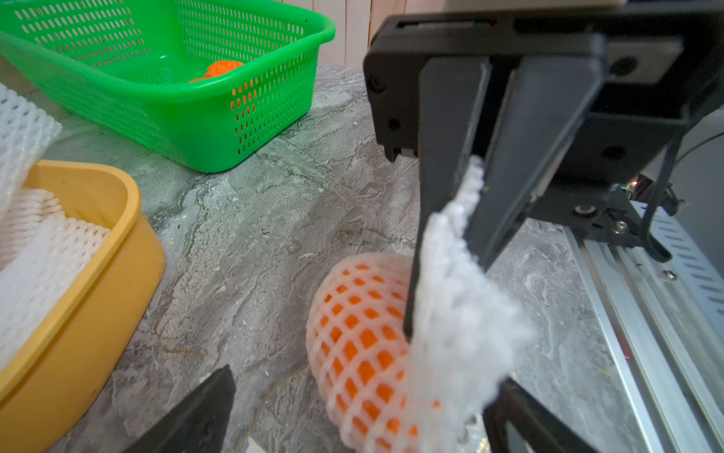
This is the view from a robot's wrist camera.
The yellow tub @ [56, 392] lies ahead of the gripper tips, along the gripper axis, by 1 cm.
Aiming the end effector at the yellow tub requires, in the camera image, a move down.
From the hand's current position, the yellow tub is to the left.
